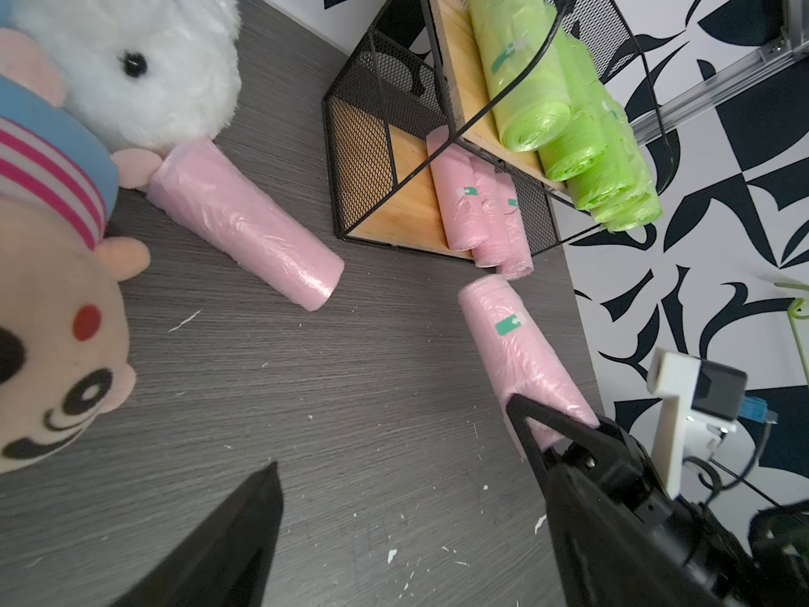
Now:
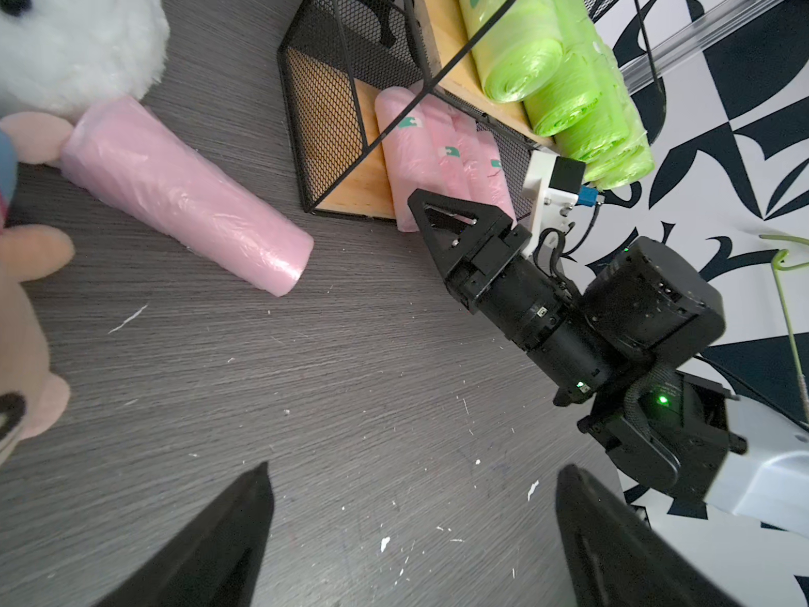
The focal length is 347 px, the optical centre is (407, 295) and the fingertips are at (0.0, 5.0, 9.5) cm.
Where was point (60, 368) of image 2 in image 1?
[130, 358]
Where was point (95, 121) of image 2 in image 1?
[179, 156]
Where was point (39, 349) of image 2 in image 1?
[124, 338]
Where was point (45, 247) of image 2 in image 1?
[131, 255]
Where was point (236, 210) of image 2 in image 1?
[282, 234]
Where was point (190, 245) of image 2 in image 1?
[241, 261]
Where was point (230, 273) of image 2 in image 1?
[271, 288]
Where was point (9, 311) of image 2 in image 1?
[110, 304]
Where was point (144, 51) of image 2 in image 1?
[221, 102]
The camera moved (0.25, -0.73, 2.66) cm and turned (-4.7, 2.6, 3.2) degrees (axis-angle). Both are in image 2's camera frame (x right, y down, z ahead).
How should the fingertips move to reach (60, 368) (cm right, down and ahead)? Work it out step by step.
Match in image 1: (130, 358)
Lens distortion: small
With the camera's turn undone = (130, 358) rotated by (4.7, -2.6, -3.2) degrees = (111, 347)
Parallax in x = 111 − 60 = 51 px
Pixels from centre = 111 − 407 = -296 px
Depth = (focal length × move right − pixels from centre × move ahead) ÷ parallax = (347 × 0.25 − (-296) × 2.66) ÷ 51 = (86.75 − (-787.36)) ÷ 51 = 874.11 ÷ 51 = 17.1 cm
Right of the camera ≈ -17.2 cm
Down from the camera ≈ 3.4 cm
Offset = (right, down, depth) − fingertips = (-17.2, 3.4, 17.1) − (0.0, 5.0, 9.5) = (-17.2, -1.6, 7.6) cm
Is that point where the fingertips would close? no
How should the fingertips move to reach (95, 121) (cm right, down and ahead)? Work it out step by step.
Match in image 1: (179, 156)
Lens distortion: small
With the camera's turn undone = (179, 156) rotated by (4.7, -2.6, -3.2) degrees = (138, 131)
Parallax in x = 138 − 95 = 43 px
Pixels from centre = 138 − 407 = -269 px
Depth = (focal length × move right − pixels from centre × move ahead) ÷ parallax = (347 × 0.25 − (-269) × 2.66) ÷ 43 = (86.75 − (-715.54)) ÷ 43 = 802.29 ÷ 43 = 18.7 cm
Right of the camera ≈ -16.9 cm
Down from the camera ≈ -8.8 cm
Offset = (right, down, depth) − fingertips = (-16.9, -8.8, 18.7) − (0.0, 5.0, 9.5) = (-16.9, -13.8, 9.2) cm
Is that point where the fingertips would close? no
